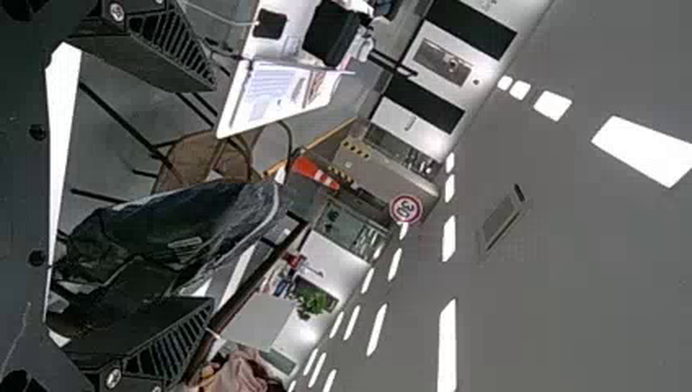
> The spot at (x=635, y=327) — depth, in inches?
Roughly 67.9 inches.
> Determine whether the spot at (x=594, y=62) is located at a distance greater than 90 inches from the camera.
Yes.
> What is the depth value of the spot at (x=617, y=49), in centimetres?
Roughly 354.9 centimetres.
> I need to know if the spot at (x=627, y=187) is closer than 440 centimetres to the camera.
Yes.
